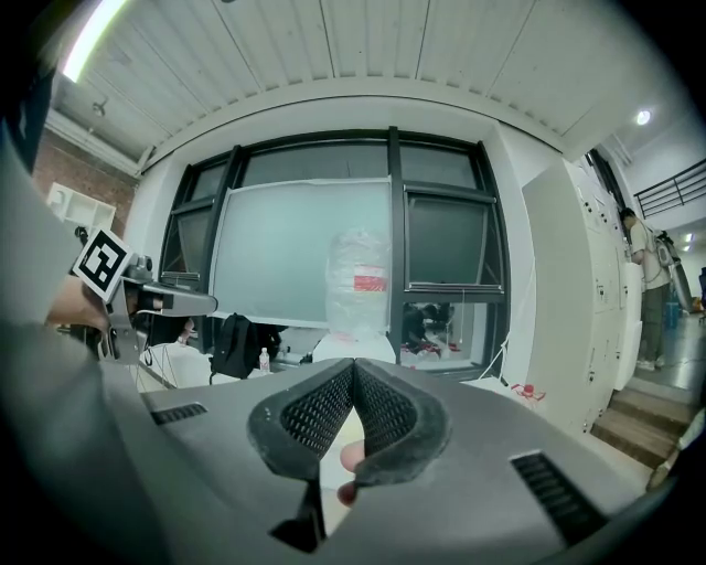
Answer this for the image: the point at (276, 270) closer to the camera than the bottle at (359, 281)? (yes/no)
no

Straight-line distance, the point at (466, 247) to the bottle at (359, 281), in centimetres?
around 117.6 cm

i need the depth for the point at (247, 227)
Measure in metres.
around 1.383 m

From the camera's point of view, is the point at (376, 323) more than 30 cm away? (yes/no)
yes

